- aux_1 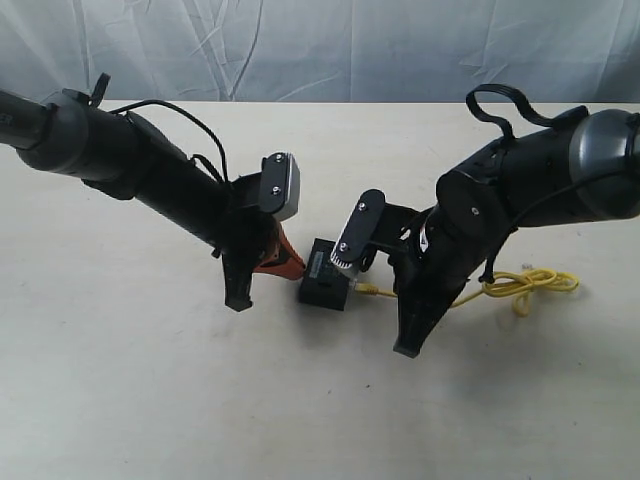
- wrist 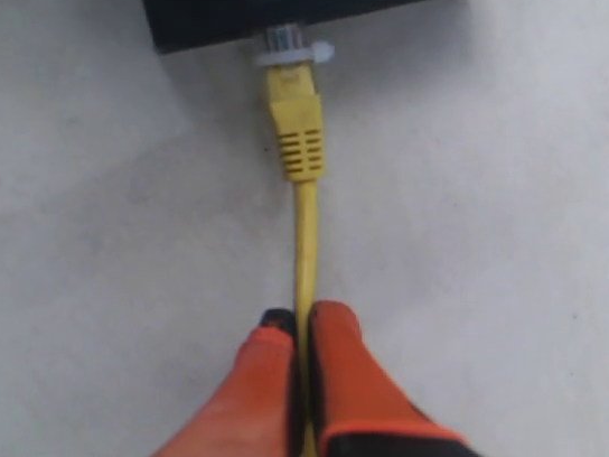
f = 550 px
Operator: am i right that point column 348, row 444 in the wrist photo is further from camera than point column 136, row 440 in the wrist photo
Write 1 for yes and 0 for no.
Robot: 0
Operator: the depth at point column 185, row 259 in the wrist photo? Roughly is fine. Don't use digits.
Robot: fourteen centimetres
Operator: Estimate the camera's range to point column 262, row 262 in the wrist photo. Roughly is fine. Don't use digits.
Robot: fourteen centimetres
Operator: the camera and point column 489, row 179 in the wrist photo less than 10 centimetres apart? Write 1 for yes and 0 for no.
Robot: 0
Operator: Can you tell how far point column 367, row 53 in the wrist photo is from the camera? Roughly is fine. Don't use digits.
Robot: fourteen centimetres
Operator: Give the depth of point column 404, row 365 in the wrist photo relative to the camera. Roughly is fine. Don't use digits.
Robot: sixteen centimetres
